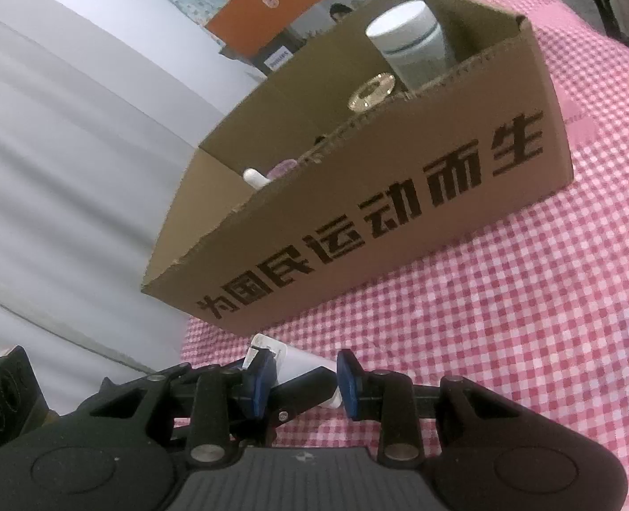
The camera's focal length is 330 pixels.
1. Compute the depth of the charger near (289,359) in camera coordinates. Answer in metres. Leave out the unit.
0.146
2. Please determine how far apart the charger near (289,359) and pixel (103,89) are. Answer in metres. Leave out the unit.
1.568
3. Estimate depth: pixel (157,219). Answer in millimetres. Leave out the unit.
1232
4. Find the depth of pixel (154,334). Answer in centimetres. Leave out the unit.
110.5
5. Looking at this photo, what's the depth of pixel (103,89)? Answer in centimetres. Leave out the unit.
112.7
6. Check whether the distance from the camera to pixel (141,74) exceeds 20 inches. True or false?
True.
